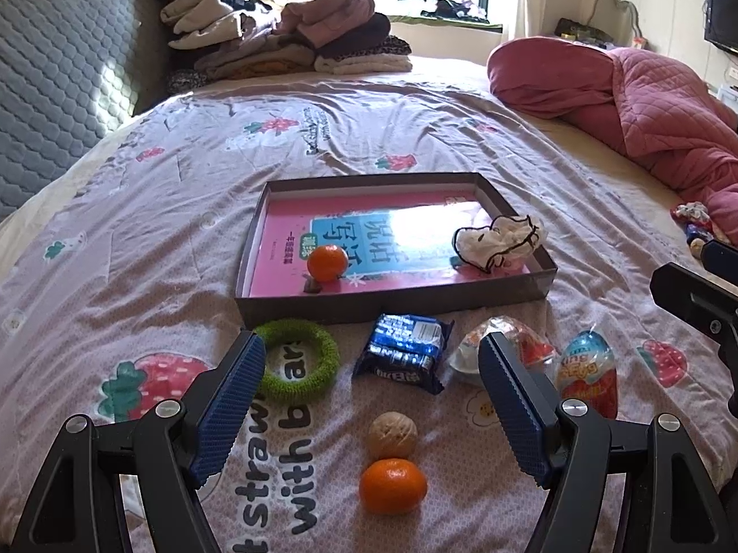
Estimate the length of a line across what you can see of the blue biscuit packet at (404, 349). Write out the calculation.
Real span ≈ 5.5 cm
Edges: (367, 341), (442, 358)
Span in pixels = √((442 − 367)² + (358 − 341)²) = 77 px
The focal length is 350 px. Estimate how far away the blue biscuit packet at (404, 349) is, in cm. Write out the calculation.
Distance from the camera = focal length × real span / span in pixels = 350 × 5.5 / 77 = 25.0 cm
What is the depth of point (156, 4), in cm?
98.1
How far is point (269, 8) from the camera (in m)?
1.306
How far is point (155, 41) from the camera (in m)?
0.996
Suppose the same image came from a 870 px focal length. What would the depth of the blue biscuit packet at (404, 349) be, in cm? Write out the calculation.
Distance from the camera = focal length × real span / span in pixels = 870 × 5.5 / 77 = 62.1 cm
